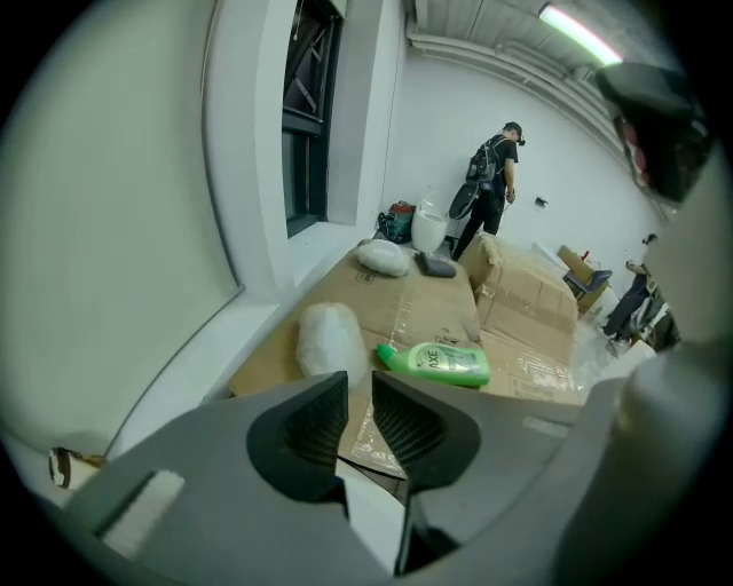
Operator: Next, the distance between the surface at (x=212, y=291) and the surface at (x=430, y=198). Give it in cm.
Robot: 235.5
Operator: Where along the depth axis is the surface at (x=470, y=346), counting from the camera? Give it in cm.
Robot: 38.7
Operator: Give the depth of the surface at (x=222, y=283) relative to the camera. Give it in cm.
Robot: 47.9
Operator: Of the surface at (x=368, y=188) and the surface at (x=212, y=291), which one is farther from the camera?
Robot: surface at (x=368, y=188)
Operator: Which is nearer in depth, the surface at (x=430, y=198) or the surface at (x=273, y=147)?
Robot: surface at (x=273, y=147)
Operator: From this vantage point, how far off is the surface at (x=227, y=375)? Give it in cm.
Robot: 37.2
